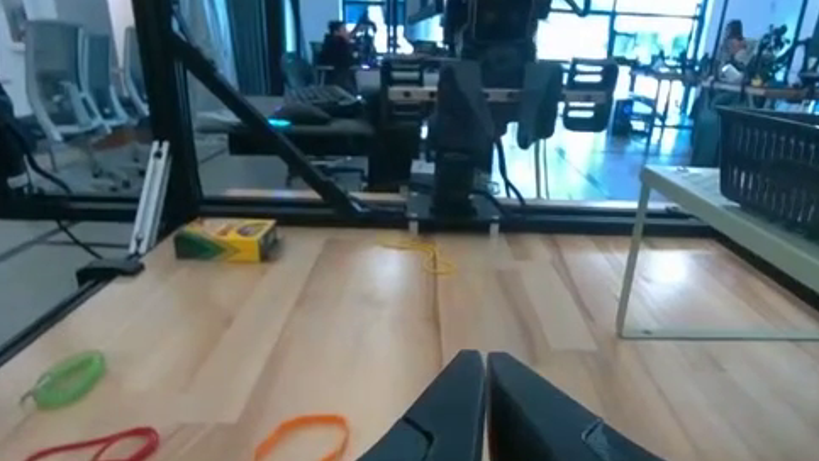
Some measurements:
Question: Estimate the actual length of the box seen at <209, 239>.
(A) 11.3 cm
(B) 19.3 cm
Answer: A

